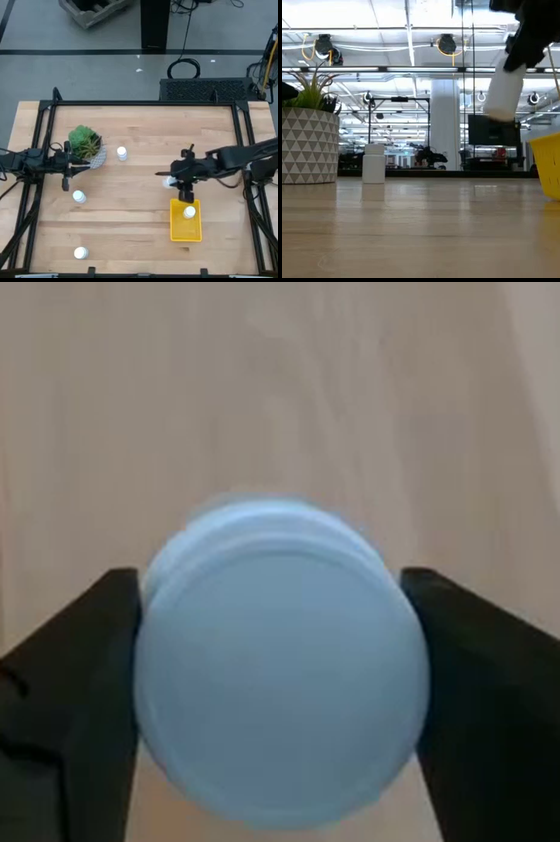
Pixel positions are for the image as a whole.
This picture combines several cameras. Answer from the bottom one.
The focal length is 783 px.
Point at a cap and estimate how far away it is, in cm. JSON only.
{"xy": [281, 662], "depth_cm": 9.6}
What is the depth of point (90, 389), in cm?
27.9
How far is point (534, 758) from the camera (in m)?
0.069
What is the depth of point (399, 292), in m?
0.282
